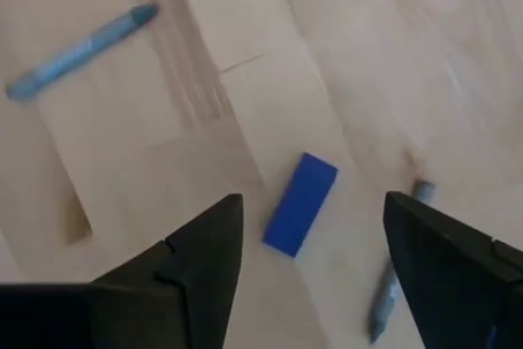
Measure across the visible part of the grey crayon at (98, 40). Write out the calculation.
Actual size ≈ 9.0 cm
Edge pixels: (9, 98), (154, 5)
Size in the image = √((154 - 9)² + (98 - 5)²) = 172 px
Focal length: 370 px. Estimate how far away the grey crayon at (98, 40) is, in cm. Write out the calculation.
Distance = focal length · actual size / size in the image = 370 · 9.0 / 172 = 19.4 cm
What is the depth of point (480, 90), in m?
0.18
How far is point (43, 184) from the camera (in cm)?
19.5
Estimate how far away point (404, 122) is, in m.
0.19
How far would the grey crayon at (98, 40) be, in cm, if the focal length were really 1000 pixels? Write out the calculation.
Distance = focal length · actual size / size in the image = 1000 · 9.0 / 172 = 52.3 cm
